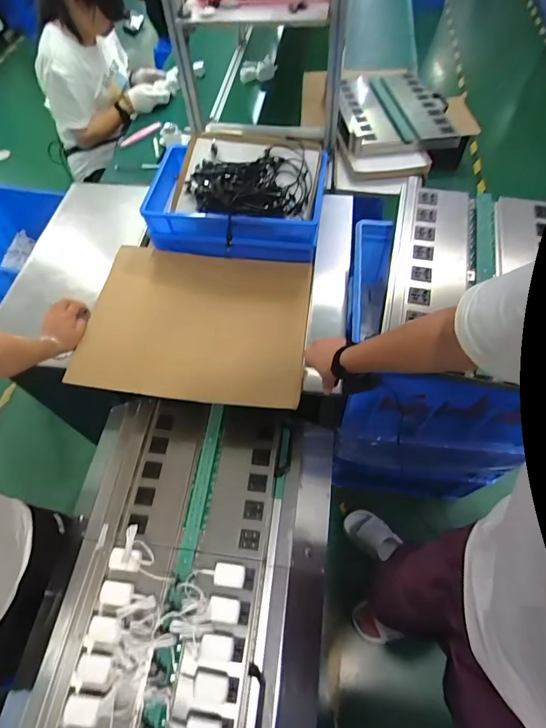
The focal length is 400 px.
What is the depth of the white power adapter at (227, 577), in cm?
81.3
